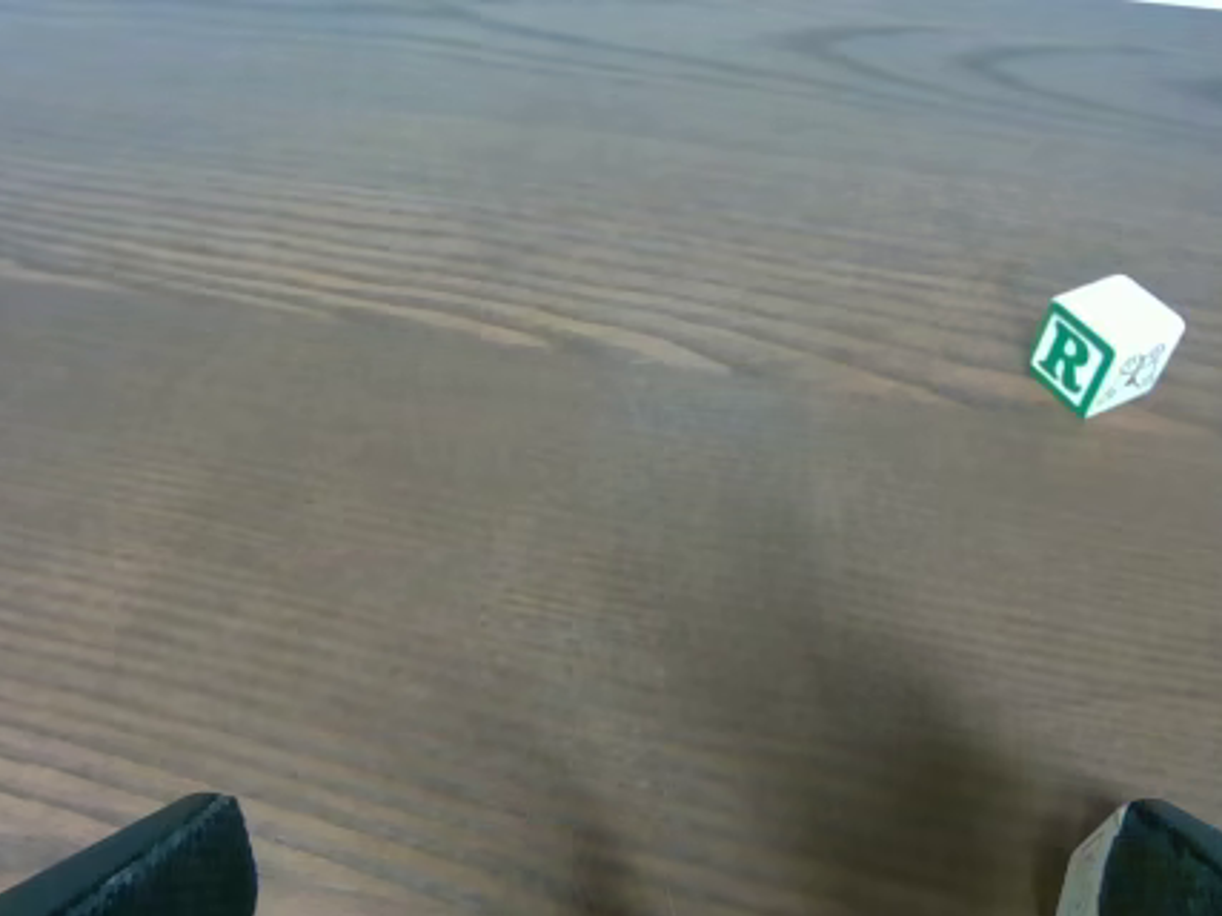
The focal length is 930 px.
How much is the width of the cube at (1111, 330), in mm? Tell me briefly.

The width across the cube at (1111, 330) works out to 43 millimeters.

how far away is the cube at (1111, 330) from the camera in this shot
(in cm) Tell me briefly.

Measured from the camera, the cube at (1111, 330) is 28.4 centimeters away.

